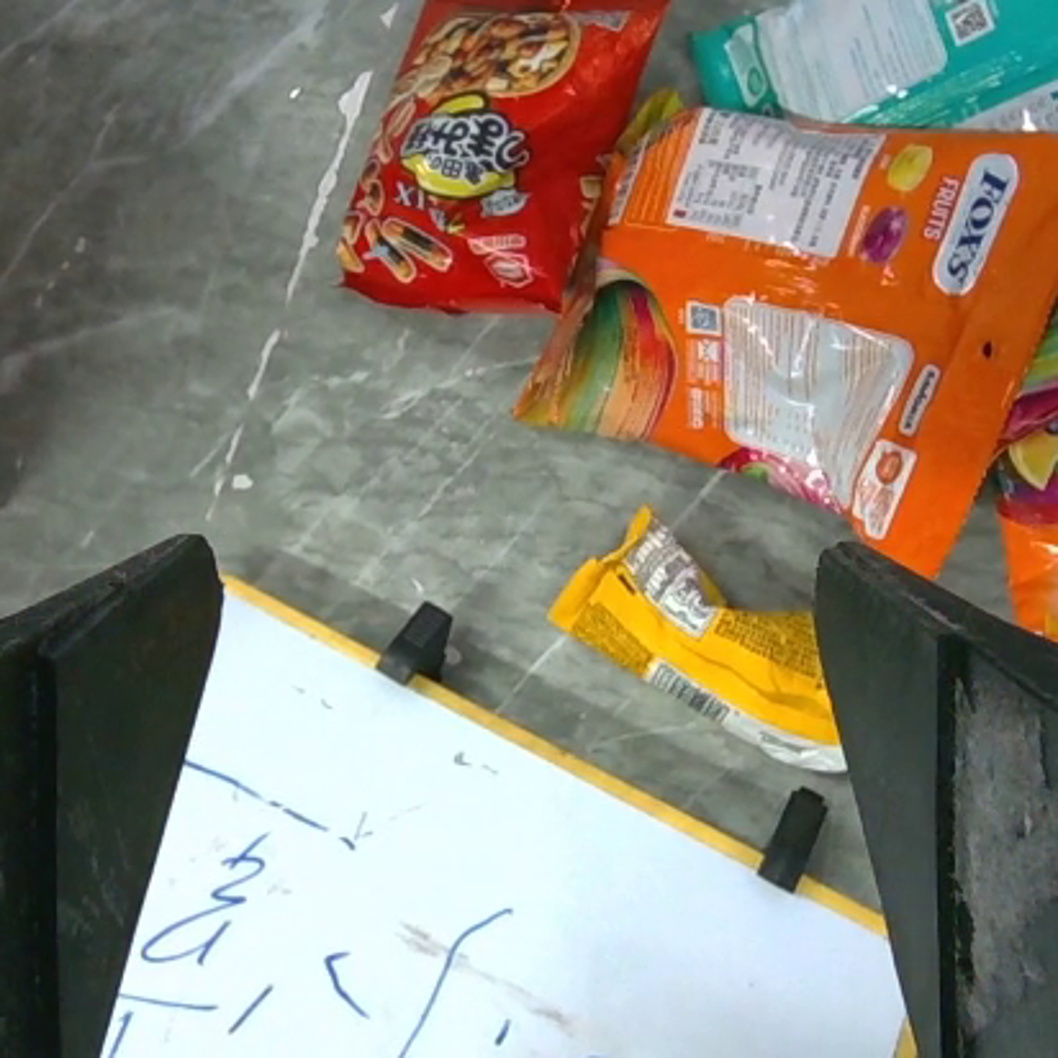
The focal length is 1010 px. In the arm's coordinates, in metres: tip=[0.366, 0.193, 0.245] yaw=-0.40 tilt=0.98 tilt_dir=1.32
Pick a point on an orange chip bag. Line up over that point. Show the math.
Orange chip bag: pixel (810, 312)
Going straight down, the gripper lands at: (668, 528)
Gap right in the image ≈ 0.047 m
Gap up in the image ≈ 0.066 m
Image right, in the arm's axes = (cos(yaw), sin(yaw)) = (cos(-0.40), sin(-0.40)) = (0.921, -0.389)
Image up, in the arm's axes = (-sin(yaw), cos(yaw)) = (0.389, 0.921)
Move = gap right × image right + gap up × image up = 0.047 × (0.921, -0.389) + 0.066 × (0.389, 0.921) = (0.069, 0.043) m
New position = tip + move = (0.366, 0.193) + (0.069, 0.043) = (0.435, 0.236) m
Distance to move = √(0.069² + 0.043²) = 0.081 m
Lined up to begin with (within 0.02 m)? 0.081 ≥ 0.02, so no
